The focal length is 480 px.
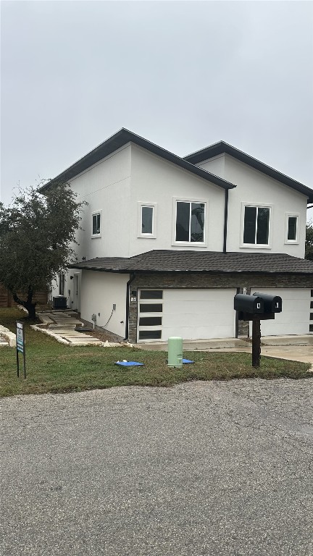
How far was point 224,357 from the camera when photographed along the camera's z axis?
42.3 ft

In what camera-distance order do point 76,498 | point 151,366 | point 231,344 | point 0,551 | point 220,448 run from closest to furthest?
1. point 0,551
2. point 76,498
3. point 220,448
4. point 151,366
5. point 231,344

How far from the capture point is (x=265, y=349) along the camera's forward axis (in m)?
17.4

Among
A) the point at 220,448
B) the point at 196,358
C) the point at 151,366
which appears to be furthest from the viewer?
the point at 196,358

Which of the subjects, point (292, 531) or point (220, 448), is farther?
point (220, 448)

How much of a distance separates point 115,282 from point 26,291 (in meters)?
5.23

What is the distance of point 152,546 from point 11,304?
27749 millimetres

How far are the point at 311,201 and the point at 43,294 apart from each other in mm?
17155

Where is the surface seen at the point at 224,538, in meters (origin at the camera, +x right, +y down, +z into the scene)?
(0.57, 2.19, 4.06)

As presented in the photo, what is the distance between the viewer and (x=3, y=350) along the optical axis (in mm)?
14039

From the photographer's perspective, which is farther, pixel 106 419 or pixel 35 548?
pixel 106 419

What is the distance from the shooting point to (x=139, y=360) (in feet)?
38.7

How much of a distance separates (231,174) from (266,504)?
17901 mm

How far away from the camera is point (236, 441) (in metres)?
6.23

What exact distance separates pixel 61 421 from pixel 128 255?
1249 cm

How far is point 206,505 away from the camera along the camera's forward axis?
15.0 ft

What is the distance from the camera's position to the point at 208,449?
593 cm

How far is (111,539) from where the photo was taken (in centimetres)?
400

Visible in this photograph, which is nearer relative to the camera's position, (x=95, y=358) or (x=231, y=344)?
(x=95, y=358)

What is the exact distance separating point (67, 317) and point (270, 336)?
10.1 meters

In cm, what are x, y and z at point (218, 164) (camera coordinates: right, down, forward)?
(276, -504, 2150)

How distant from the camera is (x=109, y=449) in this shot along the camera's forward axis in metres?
5.85

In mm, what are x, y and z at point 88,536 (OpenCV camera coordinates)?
(-574, 2167, 4055)
